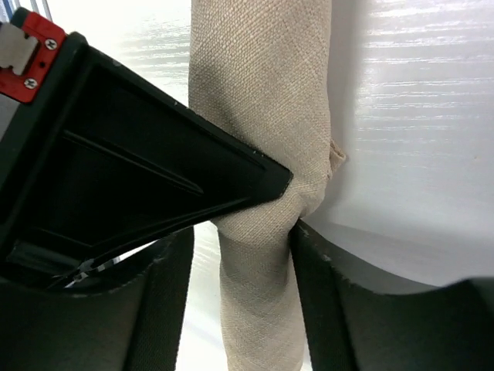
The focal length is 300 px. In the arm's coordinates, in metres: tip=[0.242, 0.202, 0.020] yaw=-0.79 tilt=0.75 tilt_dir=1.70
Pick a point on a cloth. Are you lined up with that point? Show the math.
Cloth: pixel (258, 69)
Where the gripper would land if lowered vertically: (241, 228)
Gap right in the image ≈ 0.012 m
Gap up in the image ≈ 0.074 m
Image right, in the arm's axes = (cos(yaw), sin(yaw)) = (cos(-0.79), sin(-0.79)) = (0.704, -0.710)
Image up, in the arm's axes = (-sin(yaw), cos(yaw)) = (0.710, 0.704)
Move = gap right × image right + gap up × image up = 0.012 × (0.704, -0.710) + 0.074 × (0.710, 0.704) = (0.061, 0.044) m
New position = tip + move = (0.242, 0.202) + (0.061, 0.044) = (0.303, 0.246) m
Distance to move = √(0.061² + 0.044²) = 0.075 m
Lined up (within 0.02 m)? 0.075 ≥ 0.02, so no
